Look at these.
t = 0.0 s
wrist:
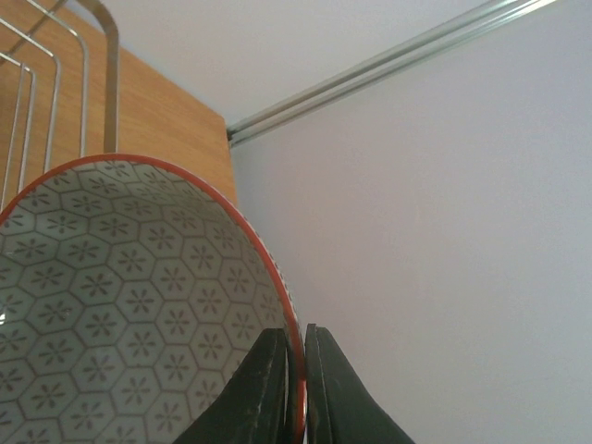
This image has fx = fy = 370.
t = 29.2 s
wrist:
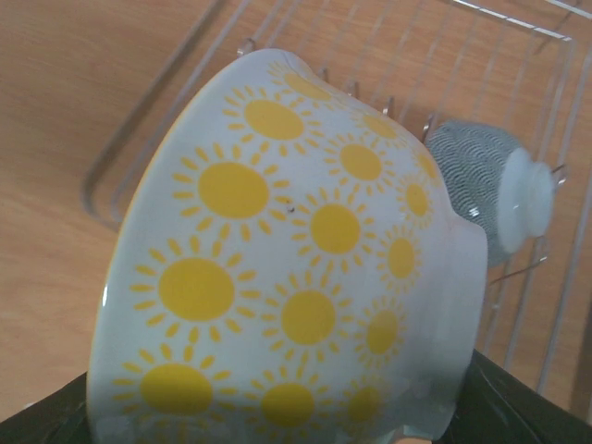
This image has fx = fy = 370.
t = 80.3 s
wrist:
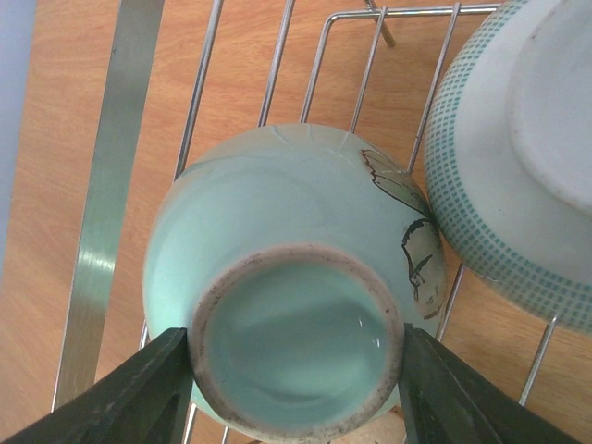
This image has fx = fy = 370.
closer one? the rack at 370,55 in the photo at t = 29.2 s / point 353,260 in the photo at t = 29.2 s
point 353,260 in the photo at t = 29.2 s
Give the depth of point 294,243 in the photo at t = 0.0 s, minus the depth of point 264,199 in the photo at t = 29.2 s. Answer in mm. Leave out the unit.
539
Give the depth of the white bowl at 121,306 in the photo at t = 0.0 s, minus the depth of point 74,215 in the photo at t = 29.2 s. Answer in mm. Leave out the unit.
-181
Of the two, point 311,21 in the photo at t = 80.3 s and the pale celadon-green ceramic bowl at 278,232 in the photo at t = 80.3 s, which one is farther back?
point 311,21 in the photo at t = 80.3 s
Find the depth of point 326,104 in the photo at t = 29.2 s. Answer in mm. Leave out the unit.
73
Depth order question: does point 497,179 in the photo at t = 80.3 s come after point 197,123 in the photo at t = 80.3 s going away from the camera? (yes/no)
no
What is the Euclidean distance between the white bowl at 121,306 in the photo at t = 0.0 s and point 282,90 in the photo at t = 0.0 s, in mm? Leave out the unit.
535
